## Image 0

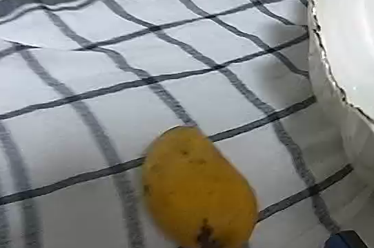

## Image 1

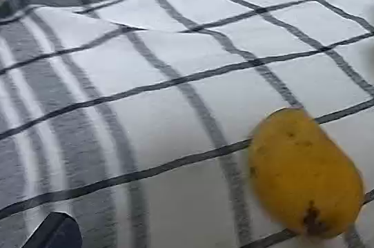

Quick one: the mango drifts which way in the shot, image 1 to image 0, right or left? Left.
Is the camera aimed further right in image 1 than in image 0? No.
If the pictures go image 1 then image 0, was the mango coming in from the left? No.
